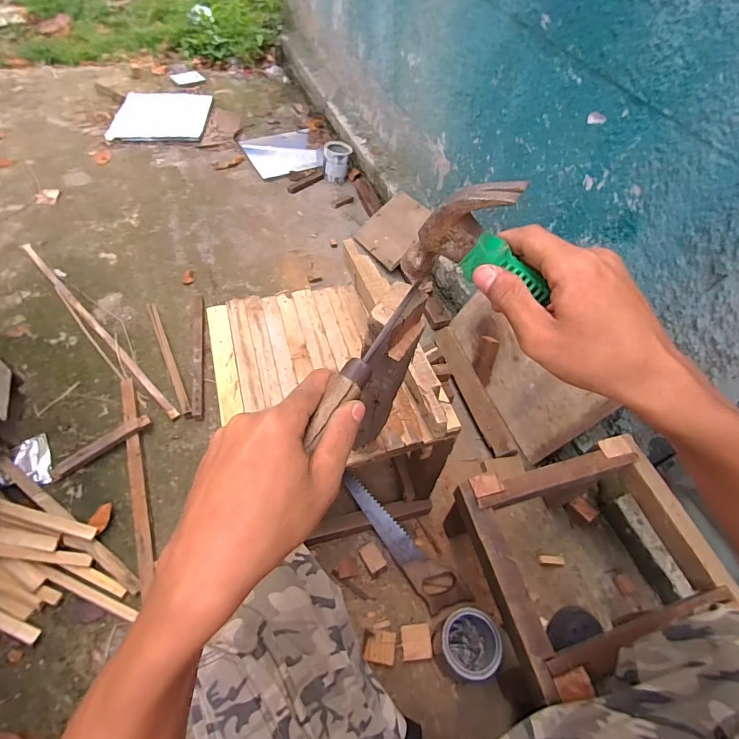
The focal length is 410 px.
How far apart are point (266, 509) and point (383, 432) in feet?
1.528

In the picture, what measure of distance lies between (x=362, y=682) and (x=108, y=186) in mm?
1932

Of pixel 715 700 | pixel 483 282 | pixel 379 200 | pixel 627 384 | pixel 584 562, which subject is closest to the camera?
pixel 627 384

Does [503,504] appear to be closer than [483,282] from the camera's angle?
No

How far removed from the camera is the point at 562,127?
3.013 ft

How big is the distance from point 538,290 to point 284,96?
2504 millimetres

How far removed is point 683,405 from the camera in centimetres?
23.3

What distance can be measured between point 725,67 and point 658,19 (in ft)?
0.477

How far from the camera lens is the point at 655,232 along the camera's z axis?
0.799 metres

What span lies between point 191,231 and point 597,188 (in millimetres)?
1344

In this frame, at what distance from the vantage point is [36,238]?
146.2 cm

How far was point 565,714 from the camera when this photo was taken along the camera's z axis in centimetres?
50.8

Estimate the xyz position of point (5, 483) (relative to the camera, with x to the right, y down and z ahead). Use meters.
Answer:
(-0.837, 0.263, 0.953)

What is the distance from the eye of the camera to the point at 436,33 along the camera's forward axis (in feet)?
3.988

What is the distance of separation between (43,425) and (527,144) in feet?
4.627

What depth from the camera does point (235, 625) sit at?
0.421 metres

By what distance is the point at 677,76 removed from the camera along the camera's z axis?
0.682 m

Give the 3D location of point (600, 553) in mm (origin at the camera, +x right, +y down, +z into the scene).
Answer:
(560, 447, 1004)

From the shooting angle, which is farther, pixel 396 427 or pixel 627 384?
pixel 396 427

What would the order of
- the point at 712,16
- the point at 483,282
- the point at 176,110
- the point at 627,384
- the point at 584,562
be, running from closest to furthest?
the point at 627,384
the point at 483,282
the point at 712,16
the point at 584,562
the point at 176,110

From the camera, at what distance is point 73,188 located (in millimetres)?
1666

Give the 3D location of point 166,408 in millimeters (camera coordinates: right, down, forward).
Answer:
(-545, 104, 1112)

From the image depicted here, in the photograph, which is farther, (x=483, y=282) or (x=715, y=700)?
(x=715, y=700)
